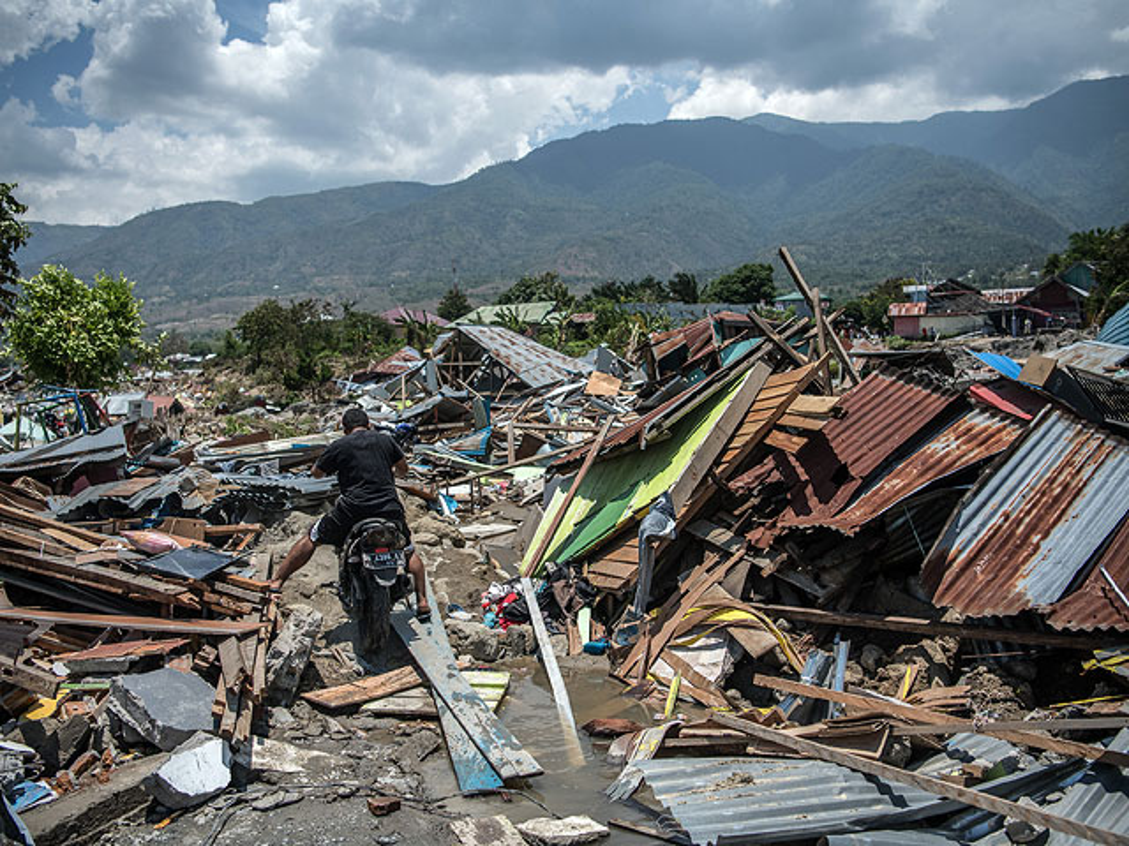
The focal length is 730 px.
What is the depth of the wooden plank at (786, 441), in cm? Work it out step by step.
Edges: (767, 435), (802, 447)
Real size ≈ 30.5 cm
Size in pixels = √((802 − 767)² + (447 − 435)²) = 37 px
Depth = focal length × real size ÷ size in pixels = 730 × 30.5 ÷ 37 = 601.8 cm
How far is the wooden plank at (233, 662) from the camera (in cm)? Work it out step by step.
Edges: (227, 637), (236, 688)
Real size ≈ 29.5 cm
Size in pixels = √((236 − 227)² + (688 − 637)²) = 52 px
Depth = focal length × real size ÷ size in pixels = 730 × 29.5 ÷ 52 = 414.1 cm
